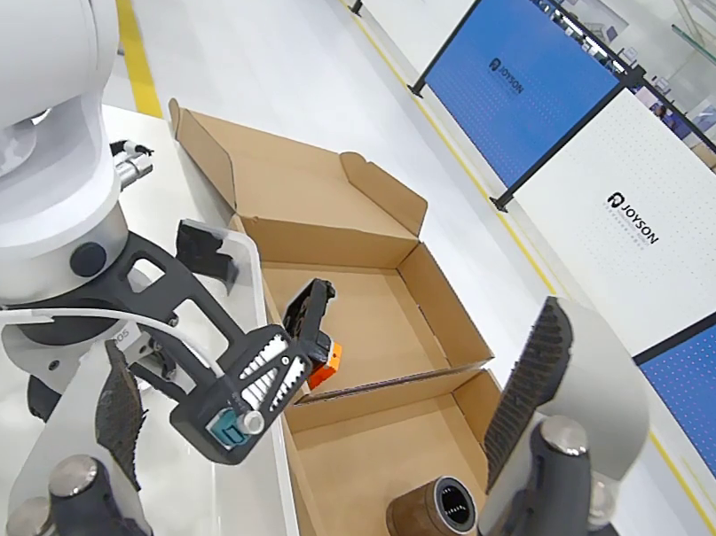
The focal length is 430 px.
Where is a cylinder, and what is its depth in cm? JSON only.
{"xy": [437, 512], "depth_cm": 36.0}
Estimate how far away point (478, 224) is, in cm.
262.8
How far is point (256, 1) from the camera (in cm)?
281.4
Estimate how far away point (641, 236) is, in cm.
249.0
